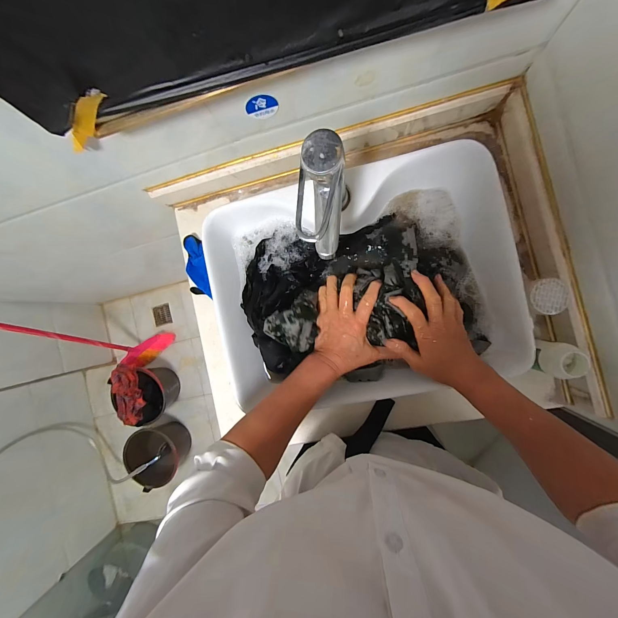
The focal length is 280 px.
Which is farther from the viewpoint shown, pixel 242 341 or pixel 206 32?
pixel 242 341

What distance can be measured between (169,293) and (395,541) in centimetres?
149.9

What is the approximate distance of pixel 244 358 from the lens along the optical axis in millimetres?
502

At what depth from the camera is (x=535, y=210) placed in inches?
19.31

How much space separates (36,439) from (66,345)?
16.83 inches

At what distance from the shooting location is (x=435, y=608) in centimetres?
16.8

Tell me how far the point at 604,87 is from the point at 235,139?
0.511 m

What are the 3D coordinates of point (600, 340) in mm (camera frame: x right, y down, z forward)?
(455, 50, 440)

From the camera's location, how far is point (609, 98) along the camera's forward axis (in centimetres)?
33.8

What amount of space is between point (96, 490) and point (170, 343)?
80.3 centimetres

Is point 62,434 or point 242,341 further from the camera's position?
point 62,434

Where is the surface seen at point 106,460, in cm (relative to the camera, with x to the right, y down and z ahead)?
(-104.5, 78.4, 145.4)

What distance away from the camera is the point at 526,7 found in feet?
1.184

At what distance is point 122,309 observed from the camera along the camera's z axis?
4.802 ft

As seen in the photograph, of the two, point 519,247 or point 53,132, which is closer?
point 53,132

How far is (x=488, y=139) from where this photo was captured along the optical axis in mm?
521

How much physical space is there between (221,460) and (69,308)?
4.645 ft

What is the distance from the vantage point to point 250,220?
531 mm

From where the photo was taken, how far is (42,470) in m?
1.255

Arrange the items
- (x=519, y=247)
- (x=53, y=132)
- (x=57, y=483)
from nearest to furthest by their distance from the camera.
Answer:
(x=53, y=132) < (x=519, y=247) < (x=57, y=483)

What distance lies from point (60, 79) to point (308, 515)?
48.5 centimetres

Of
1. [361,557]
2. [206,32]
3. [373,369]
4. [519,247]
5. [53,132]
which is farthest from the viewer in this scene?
[519,247]

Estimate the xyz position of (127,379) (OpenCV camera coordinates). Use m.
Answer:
(-0.821, 0.319, 1.274)
